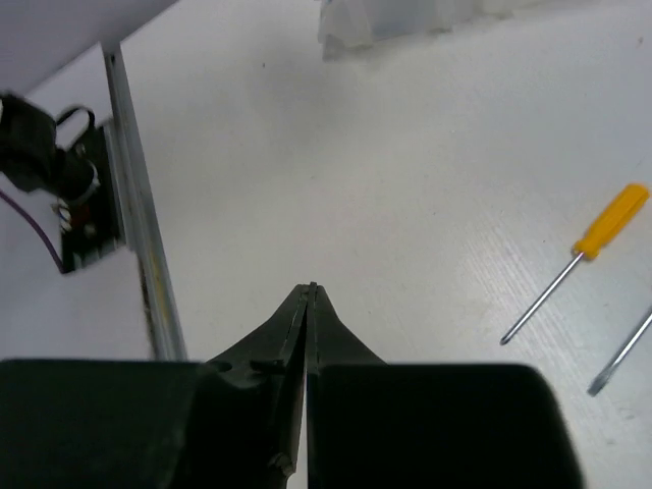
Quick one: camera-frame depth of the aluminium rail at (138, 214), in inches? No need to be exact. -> The aluminium rail at (138, 214) sits about 20 inches away.
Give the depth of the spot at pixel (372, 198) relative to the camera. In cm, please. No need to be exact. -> I'd estimate 40 centimeters.
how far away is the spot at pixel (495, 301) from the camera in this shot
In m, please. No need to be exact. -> Looks like 0.33 meters.
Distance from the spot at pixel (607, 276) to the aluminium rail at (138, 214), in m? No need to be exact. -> I'd say 0.52 meters.
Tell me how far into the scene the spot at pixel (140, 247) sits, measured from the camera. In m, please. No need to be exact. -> Somewhere near 0.50 meters.
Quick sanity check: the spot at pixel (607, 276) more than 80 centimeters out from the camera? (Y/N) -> N
